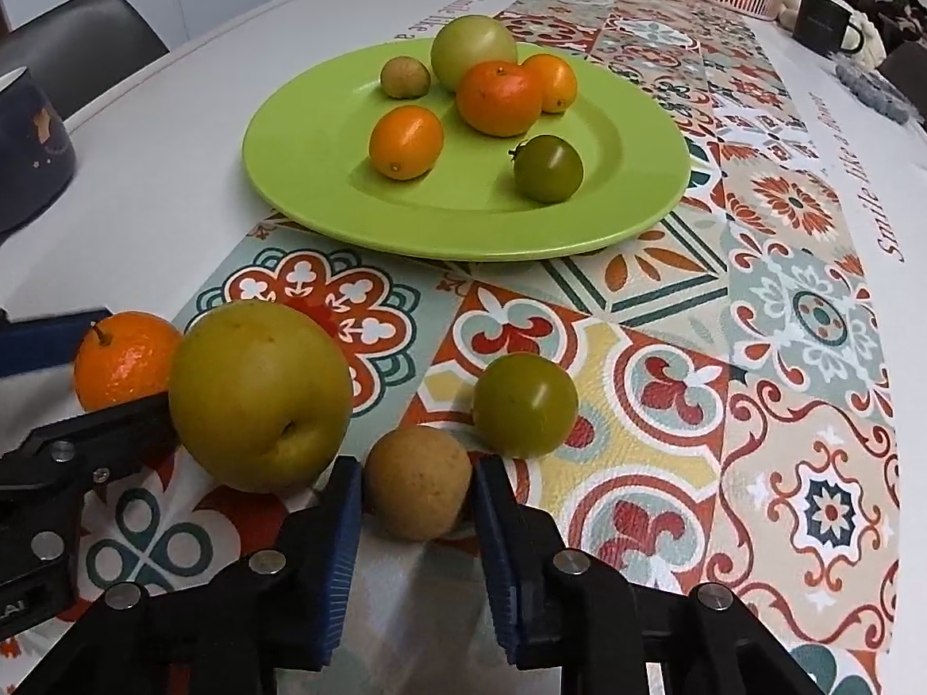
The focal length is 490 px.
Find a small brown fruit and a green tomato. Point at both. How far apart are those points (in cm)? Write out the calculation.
Small brown fruit: pixel (419, 483), depth ~ 11.1 cm
Green tomato: pixel (526, 404), depth ~ 12.3 cm
Gap in the image plane ~ 3.2 cm
Depth gap = 12.3 - 11.1 = 1.2 cm
Straight-line distance = sqrt(gap in the image plane**2 + depth gap**2) = sqrt(3.2**2 + 1.2**2) = 3.4 cm
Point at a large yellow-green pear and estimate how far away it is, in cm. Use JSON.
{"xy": [260, 396], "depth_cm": 10.3}
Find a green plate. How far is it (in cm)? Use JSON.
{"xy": [316, 164], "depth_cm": 21.3}
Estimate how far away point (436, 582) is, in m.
0.117
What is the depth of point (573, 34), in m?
0.359
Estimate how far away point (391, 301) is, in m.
0.175
